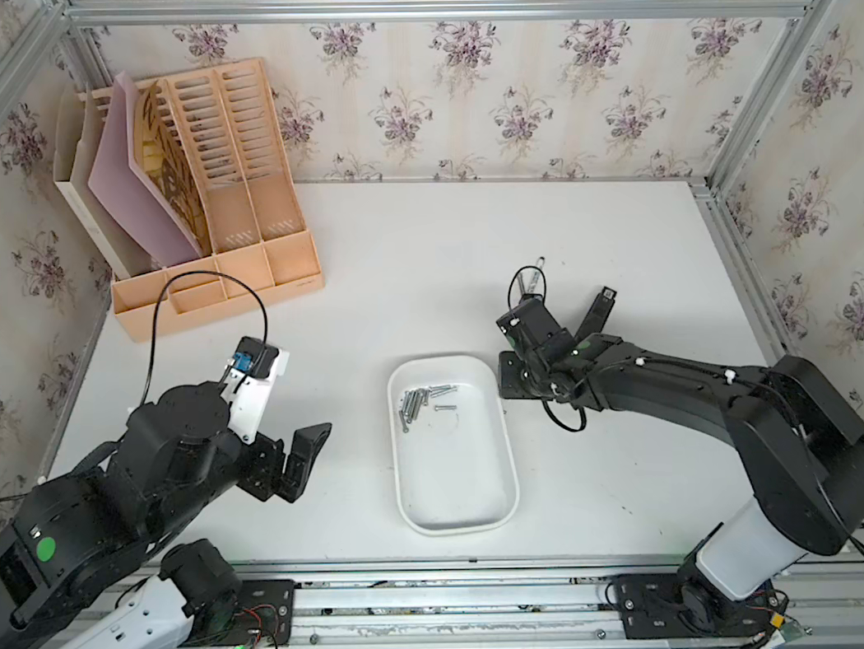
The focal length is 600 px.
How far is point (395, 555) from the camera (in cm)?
78.9
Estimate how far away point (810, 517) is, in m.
0.457
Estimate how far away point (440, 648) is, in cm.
73.2
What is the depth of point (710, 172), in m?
1.262
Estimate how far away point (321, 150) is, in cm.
121.8
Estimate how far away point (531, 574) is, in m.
0.780
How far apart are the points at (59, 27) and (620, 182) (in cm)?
105.2
